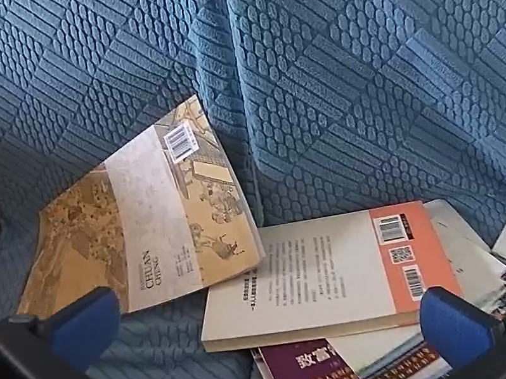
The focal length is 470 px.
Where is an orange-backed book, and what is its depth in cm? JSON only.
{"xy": [359, 272], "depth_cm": 37.8}
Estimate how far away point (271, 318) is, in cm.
35.3
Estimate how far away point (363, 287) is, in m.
0.362
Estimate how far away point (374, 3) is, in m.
0.359
